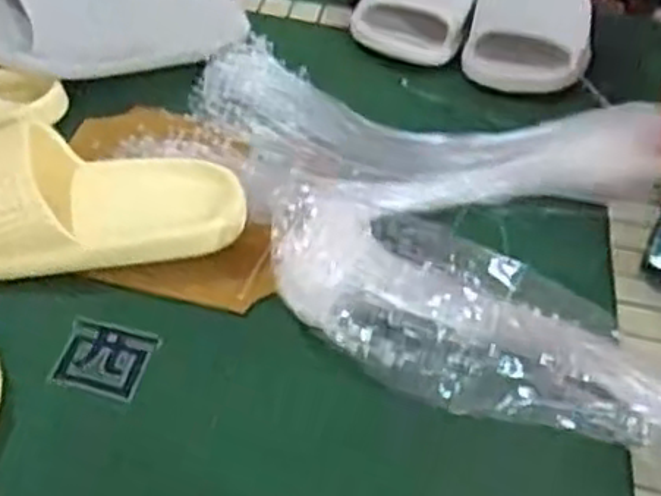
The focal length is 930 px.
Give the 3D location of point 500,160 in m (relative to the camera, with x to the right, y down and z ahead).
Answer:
(0.133, -0.071, 0.778)

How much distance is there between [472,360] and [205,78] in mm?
375

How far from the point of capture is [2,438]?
510 millimetres

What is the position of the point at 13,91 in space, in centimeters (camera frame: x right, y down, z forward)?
(-26.9, -13.3, 75.9)

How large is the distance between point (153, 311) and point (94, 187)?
0.340 ft

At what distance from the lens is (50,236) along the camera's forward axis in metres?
0.595

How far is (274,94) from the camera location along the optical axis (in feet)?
2.642

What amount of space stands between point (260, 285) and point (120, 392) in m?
0.130

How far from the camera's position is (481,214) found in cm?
72.0

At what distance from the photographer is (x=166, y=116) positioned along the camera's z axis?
762 millimetres

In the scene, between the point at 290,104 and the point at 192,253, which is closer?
the point at 192,253

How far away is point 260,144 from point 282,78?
8.0 cm

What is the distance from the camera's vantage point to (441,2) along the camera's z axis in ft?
3.040

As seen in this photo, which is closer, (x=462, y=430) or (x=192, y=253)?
(x=462, y=430)

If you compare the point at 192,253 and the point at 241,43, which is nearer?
the point at 192,253

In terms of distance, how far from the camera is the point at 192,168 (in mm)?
647

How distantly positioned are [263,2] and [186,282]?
44.2 centimetres

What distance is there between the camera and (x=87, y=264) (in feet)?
2.013

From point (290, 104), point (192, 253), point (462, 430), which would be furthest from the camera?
point (290, 104)

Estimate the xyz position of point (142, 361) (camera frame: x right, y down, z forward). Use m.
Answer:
(-0.117, 0.071, 0.569)

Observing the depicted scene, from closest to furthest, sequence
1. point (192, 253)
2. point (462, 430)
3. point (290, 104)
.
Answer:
point (462, 430), point (192, 253), point (290, 104)

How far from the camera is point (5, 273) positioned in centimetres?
59.1

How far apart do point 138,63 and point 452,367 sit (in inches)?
15.64
